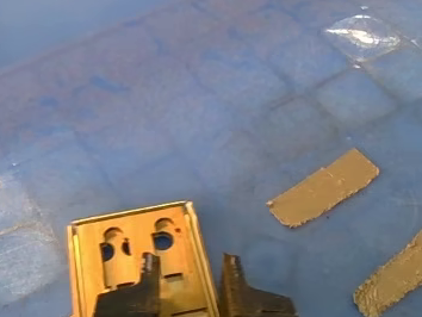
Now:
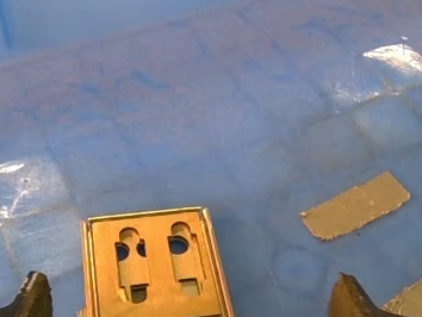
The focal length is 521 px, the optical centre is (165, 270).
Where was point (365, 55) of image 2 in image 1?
[325, 30]
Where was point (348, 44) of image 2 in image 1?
[307, 22]
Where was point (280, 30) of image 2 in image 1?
[237, 16]
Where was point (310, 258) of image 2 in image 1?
[280, 247]
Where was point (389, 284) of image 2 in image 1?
[362, 264]
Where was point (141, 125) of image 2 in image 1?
[102, 132]
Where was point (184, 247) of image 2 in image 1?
moved
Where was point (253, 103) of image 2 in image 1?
[213, 94]
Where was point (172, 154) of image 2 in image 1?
[134, 157]
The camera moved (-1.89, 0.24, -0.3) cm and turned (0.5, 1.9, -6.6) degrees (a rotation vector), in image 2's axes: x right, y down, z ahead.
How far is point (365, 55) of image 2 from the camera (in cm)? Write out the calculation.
Match in image 1: (325, 30)
Lens distortion: small
With the camera's turn undone = (325, 30) rotated by (-0.5, -1.9, 6.6) degrees = (332, 57)
Parallax in x = 332 - 365 = -33 px
Pixels from centre = 332 - 165 = 167 px
Depth = (focal length × move right - pixels from centre × move ahead) / parallax = (521 × (-1.89) - 167 × (-0.3)) / (-33) = (-984.69 - (-50.1)) / (-33) = -934.59 / (-33) = 28.3 cm
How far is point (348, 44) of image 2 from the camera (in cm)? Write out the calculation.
Match in image 1: (307, 22)
Lens distortion: small
With the camera's turn undone = (307, 22) rotated by (-0.5, -1.9, 6.6) degrees = (315, 47)
Parallax in x = 315 - 348 = -33 px
Pixels from centre = 315 - 165 = 150 px
Depth = (focal length × move right - pixels from centre × move ahead) / parallax = (521 × (-1.89) - 150 × (-0.3)) / (-33) = (-984.69 - (-45)) / (-33) = -939.69 / (-33) = 28.5 cm
